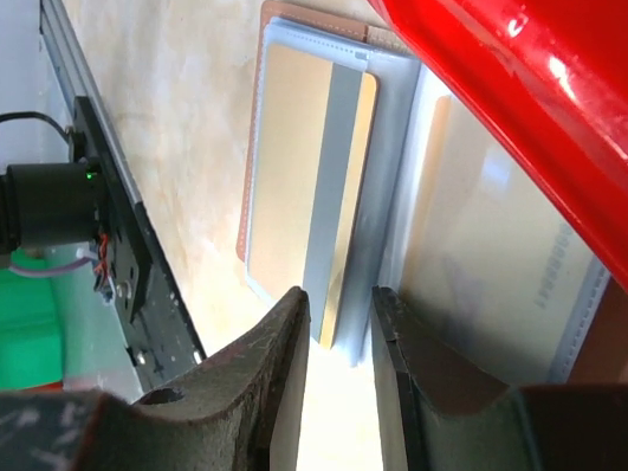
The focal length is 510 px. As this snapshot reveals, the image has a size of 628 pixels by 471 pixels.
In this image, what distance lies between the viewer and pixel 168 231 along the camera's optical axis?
0.32m

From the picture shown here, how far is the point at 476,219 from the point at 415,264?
2.4cm

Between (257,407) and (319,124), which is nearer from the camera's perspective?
(257,407)

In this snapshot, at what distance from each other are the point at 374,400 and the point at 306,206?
0.07 m

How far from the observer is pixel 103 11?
1.244ft

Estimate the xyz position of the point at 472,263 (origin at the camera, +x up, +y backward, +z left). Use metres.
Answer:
(-0.007, -0.124, -0.039)

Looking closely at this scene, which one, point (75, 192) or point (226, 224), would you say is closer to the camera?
point (226, 224)

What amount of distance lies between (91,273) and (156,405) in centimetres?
49.0

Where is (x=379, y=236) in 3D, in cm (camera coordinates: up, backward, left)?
(0.0, -14.7, -1.9)

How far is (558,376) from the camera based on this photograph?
106 millimetres

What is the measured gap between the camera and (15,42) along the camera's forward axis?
60.6 cm

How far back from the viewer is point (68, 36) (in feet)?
1.62

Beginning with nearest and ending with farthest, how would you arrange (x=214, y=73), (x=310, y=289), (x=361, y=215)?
(x=361, y=215) < (x=310, y=289) < (x=214, y=73)

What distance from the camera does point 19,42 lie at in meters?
0.61

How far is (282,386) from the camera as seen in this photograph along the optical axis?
96 millimetres

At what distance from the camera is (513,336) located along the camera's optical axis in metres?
0.12

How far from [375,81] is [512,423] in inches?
4.17
